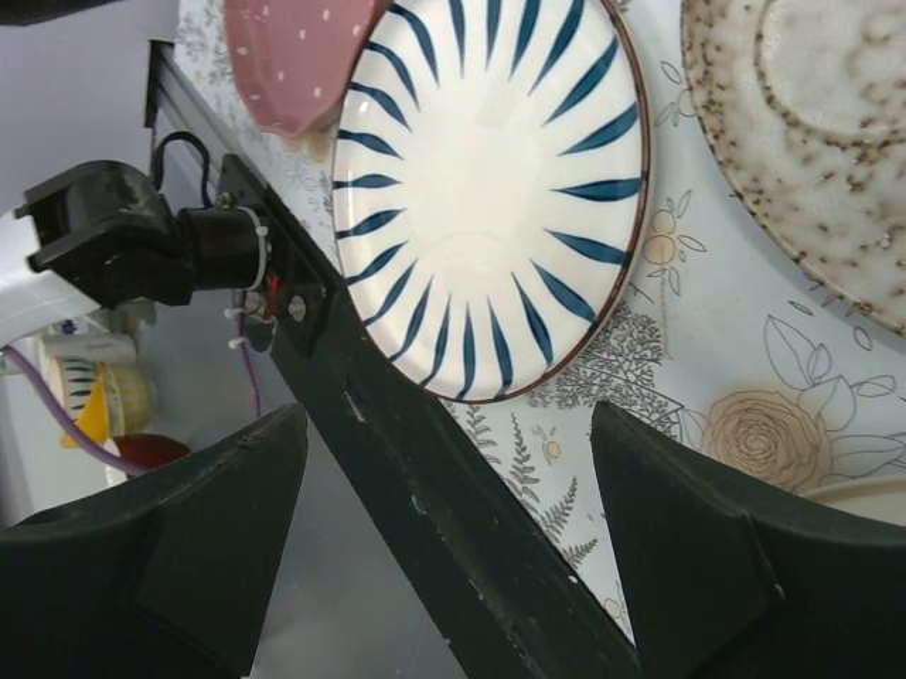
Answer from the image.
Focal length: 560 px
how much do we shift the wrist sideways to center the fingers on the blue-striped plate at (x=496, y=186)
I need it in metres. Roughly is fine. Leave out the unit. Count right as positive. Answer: 0.02
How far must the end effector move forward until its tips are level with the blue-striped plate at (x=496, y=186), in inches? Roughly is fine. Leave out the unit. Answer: 5
